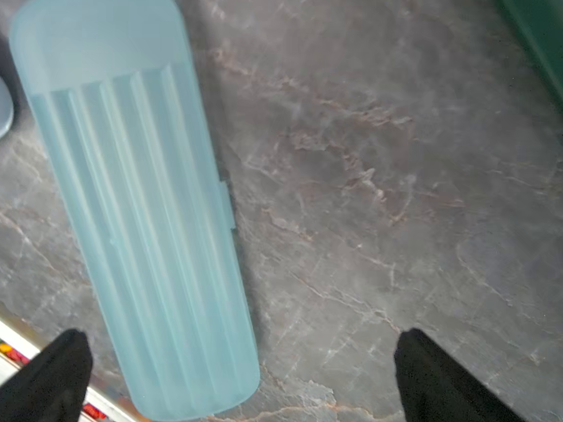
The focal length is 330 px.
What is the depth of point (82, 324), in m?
0.19
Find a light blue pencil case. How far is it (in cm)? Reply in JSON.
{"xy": [99, 42], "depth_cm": 14.0}
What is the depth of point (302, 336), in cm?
20.2
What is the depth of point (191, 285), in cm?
17.3
